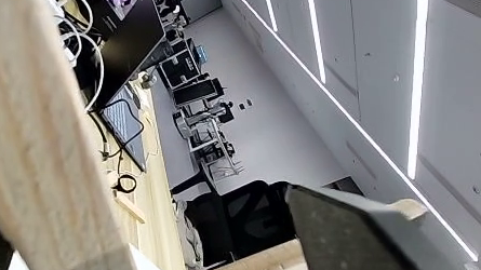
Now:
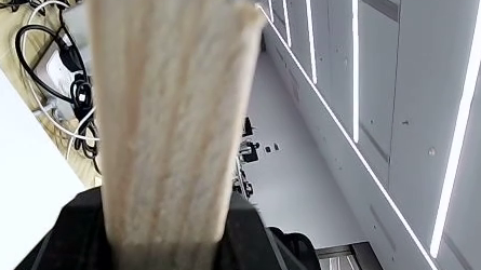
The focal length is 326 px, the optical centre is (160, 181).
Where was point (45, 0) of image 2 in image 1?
out of view
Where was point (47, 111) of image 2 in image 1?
out of view
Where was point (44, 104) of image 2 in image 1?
out of view
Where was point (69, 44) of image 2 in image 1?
hidden
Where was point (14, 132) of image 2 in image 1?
out of view
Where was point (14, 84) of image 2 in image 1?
out of view
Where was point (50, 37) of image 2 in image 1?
out of view
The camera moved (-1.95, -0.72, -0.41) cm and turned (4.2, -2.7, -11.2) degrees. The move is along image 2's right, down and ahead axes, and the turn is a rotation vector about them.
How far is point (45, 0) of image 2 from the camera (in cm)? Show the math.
Match in image 1: out of view, so can't triangulate
Estimated depth ≈ 55.0 cm
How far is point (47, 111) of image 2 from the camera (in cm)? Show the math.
Match in image 1: out of view, so can't triangulate
Estimated depth ≈ 47.9 cm
